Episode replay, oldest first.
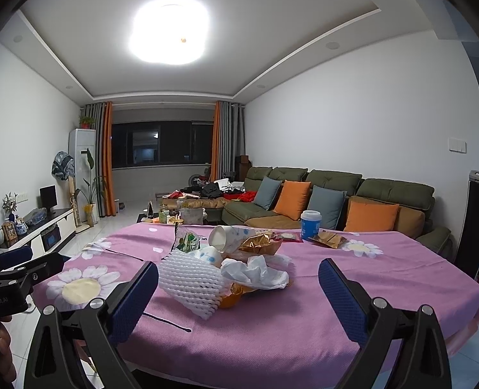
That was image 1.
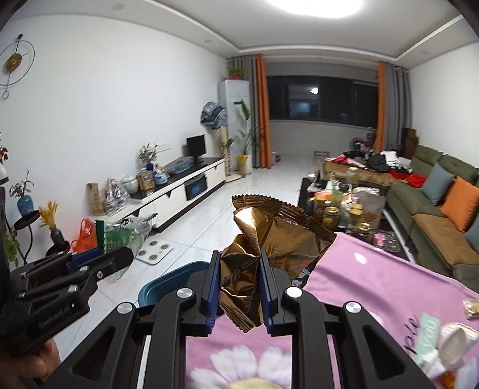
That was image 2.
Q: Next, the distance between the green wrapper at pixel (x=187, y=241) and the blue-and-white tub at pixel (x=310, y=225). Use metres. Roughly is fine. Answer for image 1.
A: ~0.3 meters
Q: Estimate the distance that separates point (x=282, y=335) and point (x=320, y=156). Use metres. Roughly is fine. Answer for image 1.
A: ~2.3 meters
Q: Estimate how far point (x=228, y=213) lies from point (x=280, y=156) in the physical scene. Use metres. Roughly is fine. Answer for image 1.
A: ~1.3 meters
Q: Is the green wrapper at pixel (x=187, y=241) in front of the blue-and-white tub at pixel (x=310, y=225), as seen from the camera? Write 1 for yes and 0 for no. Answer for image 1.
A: 1
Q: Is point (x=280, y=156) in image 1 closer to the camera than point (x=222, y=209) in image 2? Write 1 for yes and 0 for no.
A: 0
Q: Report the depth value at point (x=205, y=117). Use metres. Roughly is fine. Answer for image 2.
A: ~3.0 meters
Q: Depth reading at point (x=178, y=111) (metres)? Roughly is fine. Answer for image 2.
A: ~2.4 meters
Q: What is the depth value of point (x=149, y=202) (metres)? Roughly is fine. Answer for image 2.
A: ~1.7 meters
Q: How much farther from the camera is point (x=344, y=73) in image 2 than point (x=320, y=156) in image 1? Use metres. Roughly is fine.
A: 1.3 meters
